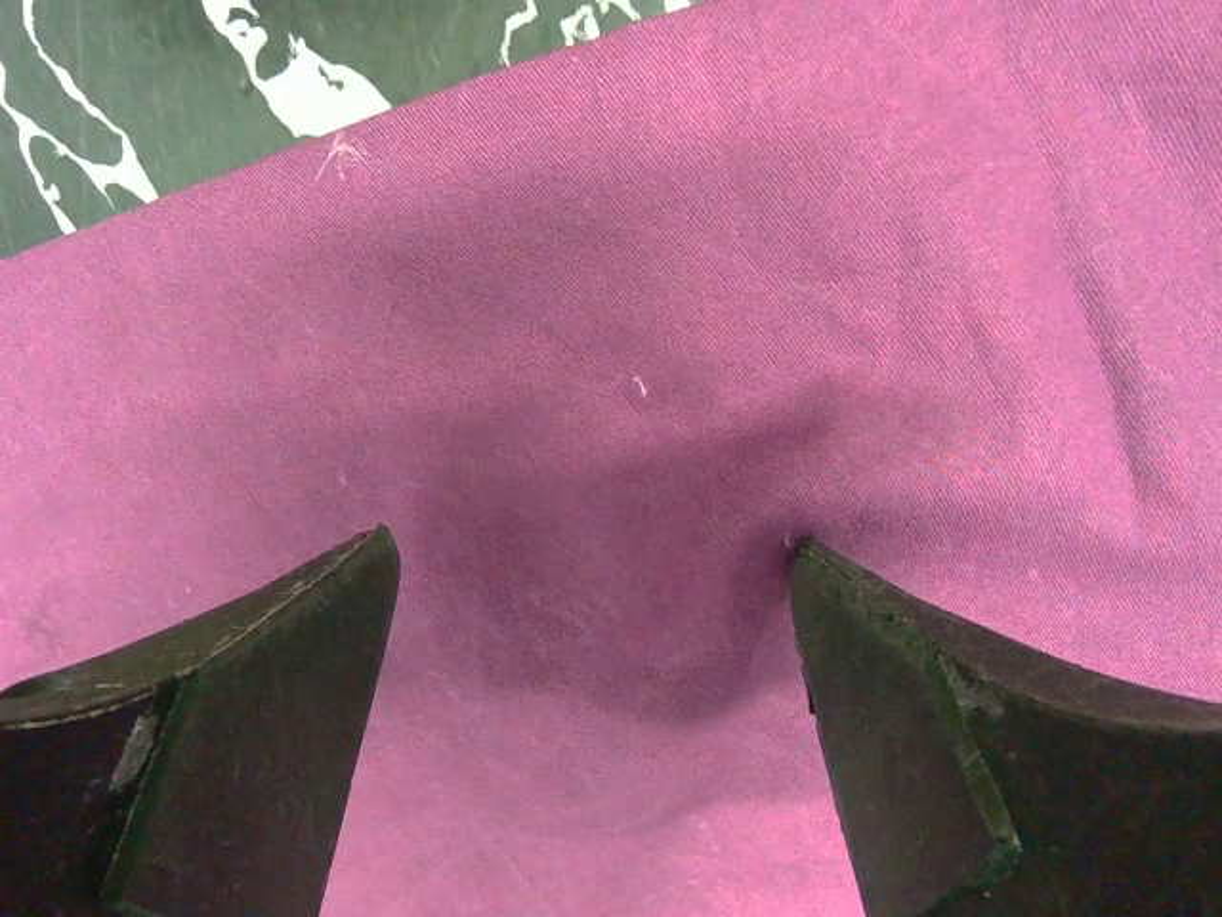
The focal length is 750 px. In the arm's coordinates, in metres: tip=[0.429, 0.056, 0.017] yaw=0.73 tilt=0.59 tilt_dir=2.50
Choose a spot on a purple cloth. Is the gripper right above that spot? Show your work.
Purple cloth: pixel (701, 287)
Spot straight below the gripper: (591, 550)
Offset right in the picture ≈ 0.020 m
Offset up in the picture ≈ 0.052 m
Picture right, in the arm's axes = (cos(yaw), sin(yaw)) = (cos(0.73), sin(0.73)) = (0.745, 0.667)
Picture up, in the arm's axes = (-sin(yaw), cos(yaw)) = (-0.667, 0.745)
Move = offset right × picture right + offset up × picture up = 0.020 × (0.745, 0.667) + 0.052 × (-0.667, 0.745) = (-0.020, 0.052) m
New position = tip + move = (0.429, 0.056) + (-0.020, 0.052) = (0.409, 0.108) m
Distance to move = √((-0.020)² + 0.052²) = 0.056 m
Lined up (within 0.02 m)? 0.056 ≥ 0.02, so no
